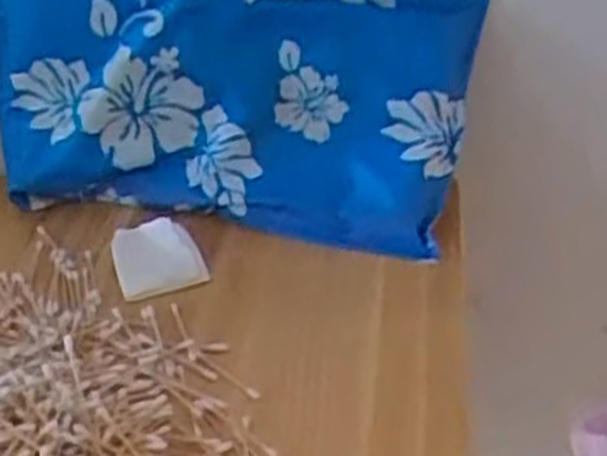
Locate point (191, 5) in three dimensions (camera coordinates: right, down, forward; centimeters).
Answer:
(-7.5, -15.0, 67.2)

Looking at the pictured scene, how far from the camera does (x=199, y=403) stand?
0.616m

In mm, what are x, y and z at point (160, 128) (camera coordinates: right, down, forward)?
(-104, -72, 720)

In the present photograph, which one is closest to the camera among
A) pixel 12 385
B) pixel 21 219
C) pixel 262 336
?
pixel 12 385

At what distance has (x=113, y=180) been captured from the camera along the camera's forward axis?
0.743 m

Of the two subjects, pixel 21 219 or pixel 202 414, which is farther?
pixel 21 219

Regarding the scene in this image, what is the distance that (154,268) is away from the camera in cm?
70.1

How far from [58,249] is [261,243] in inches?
5.87

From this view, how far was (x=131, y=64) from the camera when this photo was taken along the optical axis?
2.273ft

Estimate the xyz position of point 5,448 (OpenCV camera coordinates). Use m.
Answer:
(-0.168, 0.124, 0.551)

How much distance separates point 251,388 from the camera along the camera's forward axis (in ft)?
2.063

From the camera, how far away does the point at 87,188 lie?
0.752 m

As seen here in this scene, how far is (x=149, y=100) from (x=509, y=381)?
35.9cm

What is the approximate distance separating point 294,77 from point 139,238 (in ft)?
0.522

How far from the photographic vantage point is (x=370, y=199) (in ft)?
2.376

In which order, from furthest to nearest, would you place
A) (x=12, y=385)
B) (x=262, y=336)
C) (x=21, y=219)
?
(x=21, y=219), (x=262, y=336), (x=12, y=385)

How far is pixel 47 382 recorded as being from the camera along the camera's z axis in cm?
59.3

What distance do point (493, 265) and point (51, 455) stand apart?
0.372 meters

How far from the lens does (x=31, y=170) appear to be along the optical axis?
2.413 ft

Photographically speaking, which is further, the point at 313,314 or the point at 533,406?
the point at 533,406

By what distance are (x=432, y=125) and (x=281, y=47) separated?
12.0cm

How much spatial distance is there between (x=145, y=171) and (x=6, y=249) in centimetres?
13.0

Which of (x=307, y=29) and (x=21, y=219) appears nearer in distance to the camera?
(x=307, y=29)
